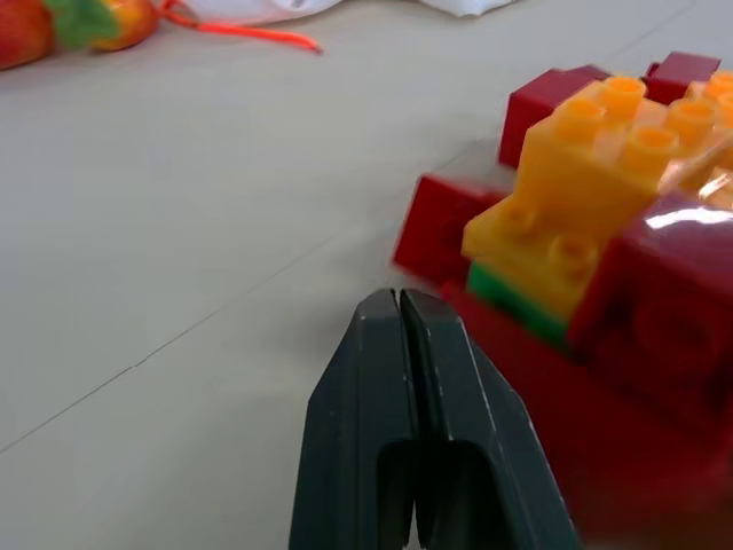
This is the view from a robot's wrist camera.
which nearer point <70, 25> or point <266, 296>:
point <266, 296>
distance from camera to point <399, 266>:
142 mm
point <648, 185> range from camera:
95 mm
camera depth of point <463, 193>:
127 mm
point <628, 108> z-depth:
110 mm
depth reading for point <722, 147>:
109 mm
